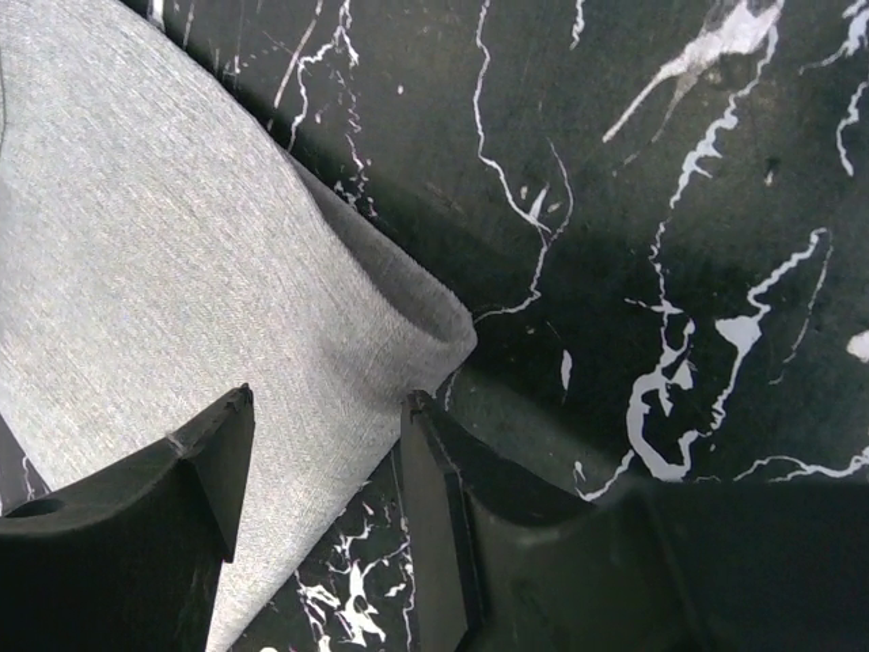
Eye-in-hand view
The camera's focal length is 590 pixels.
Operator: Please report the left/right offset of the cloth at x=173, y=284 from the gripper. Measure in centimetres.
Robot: Left by 6.3 centimetres.
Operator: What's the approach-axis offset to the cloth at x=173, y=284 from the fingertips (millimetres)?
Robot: 84 millimetres.
